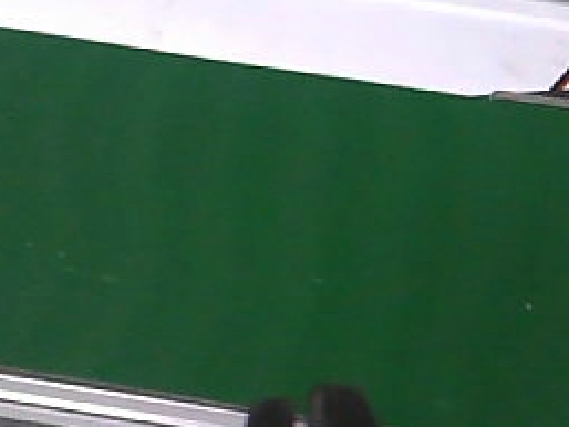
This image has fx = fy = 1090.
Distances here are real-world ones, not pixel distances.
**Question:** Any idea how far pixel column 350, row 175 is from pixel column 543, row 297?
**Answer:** 7.4 centimetres

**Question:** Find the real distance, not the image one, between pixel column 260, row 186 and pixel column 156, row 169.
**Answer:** 3.5 centimetres

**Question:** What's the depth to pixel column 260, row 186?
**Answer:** 35.3 centimetres

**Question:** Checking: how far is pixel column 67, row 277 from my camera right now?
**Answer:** 32.1 centimetres

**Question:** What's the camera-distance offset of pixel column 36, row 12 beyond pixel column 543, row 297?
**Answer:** 19.6 centimetres

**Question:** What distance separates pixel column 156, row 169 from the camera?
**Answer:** 35.5 centimetres

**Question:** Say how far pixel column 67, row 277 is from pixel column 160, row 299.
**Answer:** 2.8 centimetres

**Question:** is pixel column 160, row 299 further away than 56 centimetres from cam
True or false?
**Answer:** false

